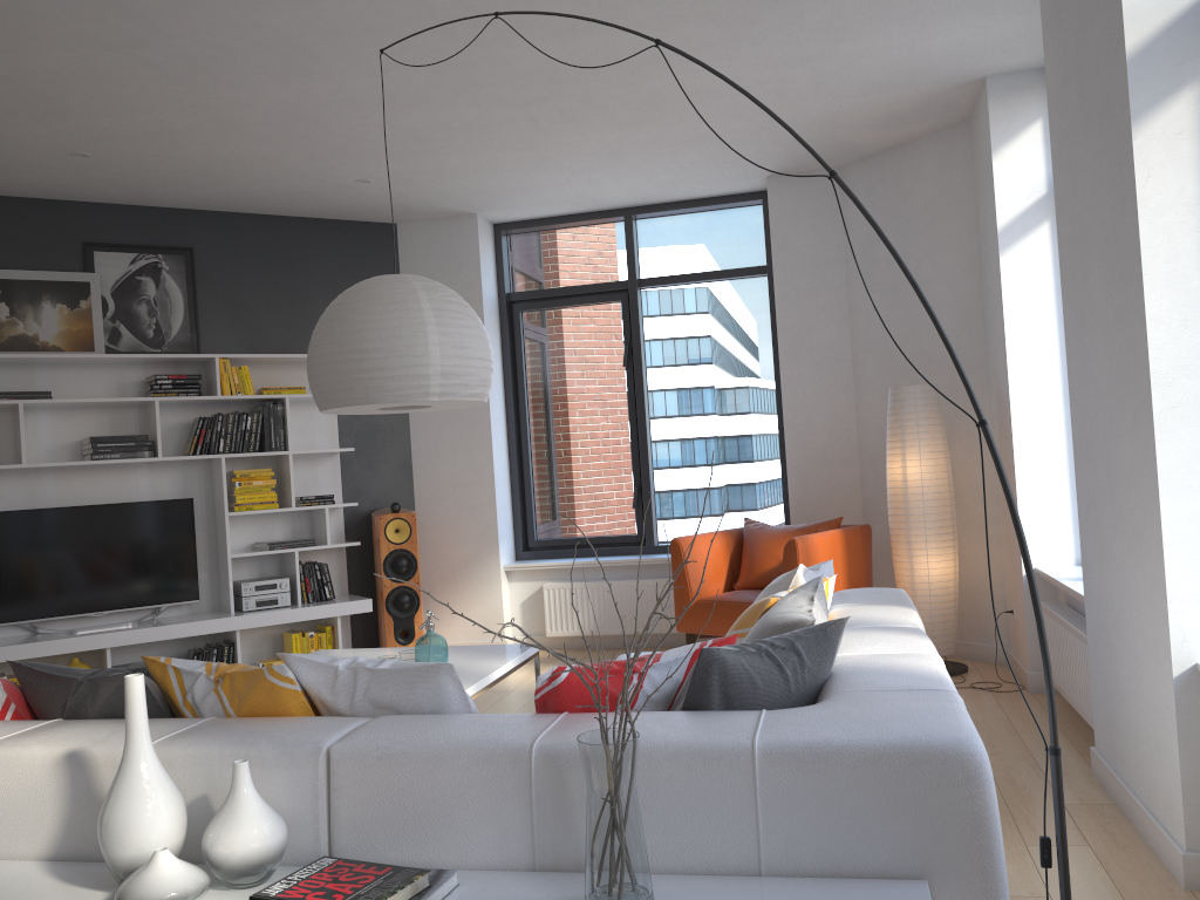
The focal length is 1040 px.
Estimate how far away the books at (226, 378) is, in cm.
632.5
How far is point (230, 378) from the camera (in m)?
6.321
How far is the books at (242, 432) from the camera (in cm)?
638.3
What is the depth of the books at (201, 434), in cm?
626.2
